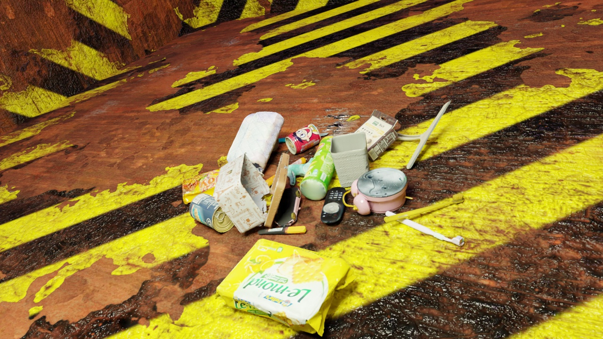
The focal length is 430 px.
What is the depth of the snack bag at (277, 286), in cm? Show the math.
Edges: (218, 285), (324, 322)
Actual span parallel to the image plane ~ 21.9 cm
Span in pixels = sqrt((324 - 218)**2 + (322 - 285)**2) = 112 px
Depth = focal length * actual span / span in pixels = 430 * 21.9 / 112 = 84.1 cm
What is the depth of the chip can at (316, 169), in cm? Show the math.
Edges: (332, 136), (308, 199)
Actual span parallel to the image plane ~ 18.0 cm
Span in pixels = sqrt((332 - 308)**2 + (199 - 136)**2) = 67 px
Depth = focal length * actual span / span in pixels = 430 * 18.0 / 67 = 115.5 cm
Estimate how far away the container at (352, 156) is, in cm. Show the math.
Edges: (343, 134), (350, 185)
Actual span parallel to the image plane ~ 13.4 cm
Span in pixels = sqrt((350 - 343)**2 + (185 - 134)**2) = 51 px
Depth = focal length * actual span / span in pixels = 430 * 13.4 / 51 = 113.0 cm
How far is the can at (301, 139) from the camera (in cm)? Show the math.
Edges: (287, 147), (318, 131)
Actual span parallel to the image plane ~ 10.8 cm
Span in pixels = sqrt((318 - 287)**2 + (147 - 131)**2) = 35 px
Depth = focal length * actual span / span in pixels = 430 * 10.8 / 35 = 132.7 cm
